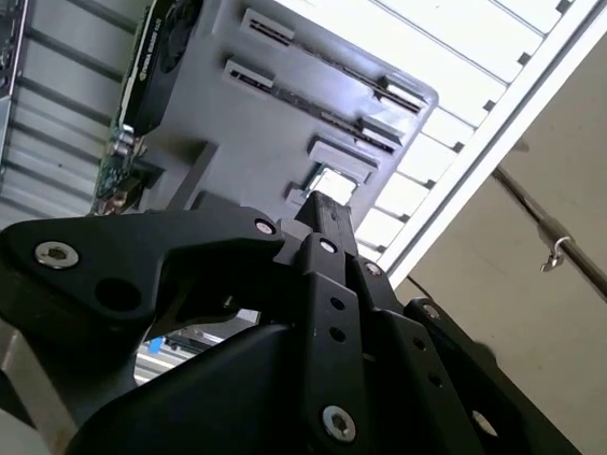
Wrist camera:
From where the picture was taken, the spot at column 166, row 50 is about 258 millimetres away.
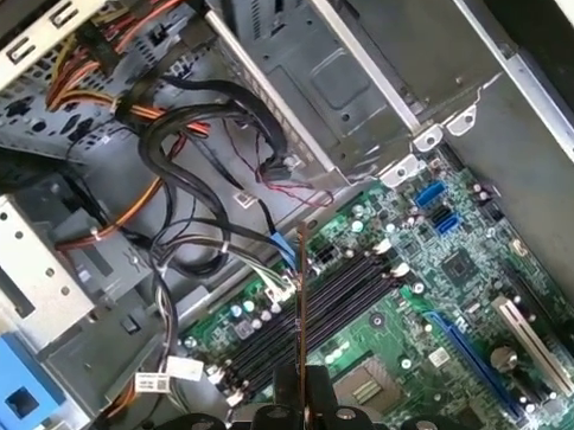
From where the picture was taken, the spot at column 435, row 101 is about 317 millimetres away.
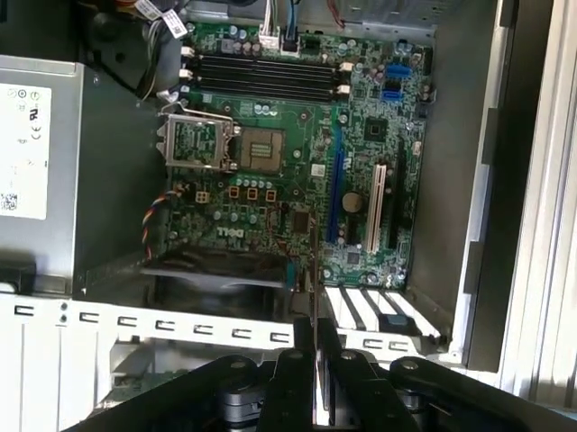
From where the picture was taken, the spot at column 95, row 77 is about 221 millimetres away.
